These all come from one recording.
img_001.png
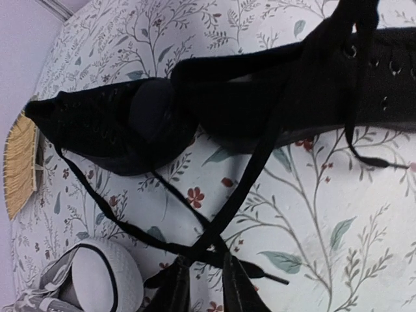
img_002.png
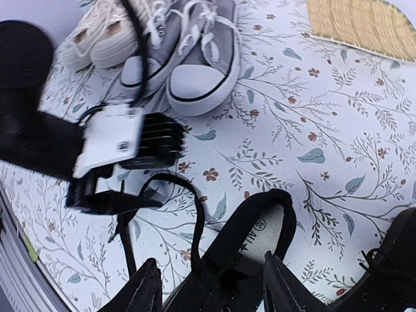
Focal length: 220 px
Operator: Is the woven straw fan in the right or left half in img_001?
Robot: left
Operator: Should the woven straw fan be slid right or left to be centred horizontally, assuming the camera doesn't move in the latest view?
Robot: left
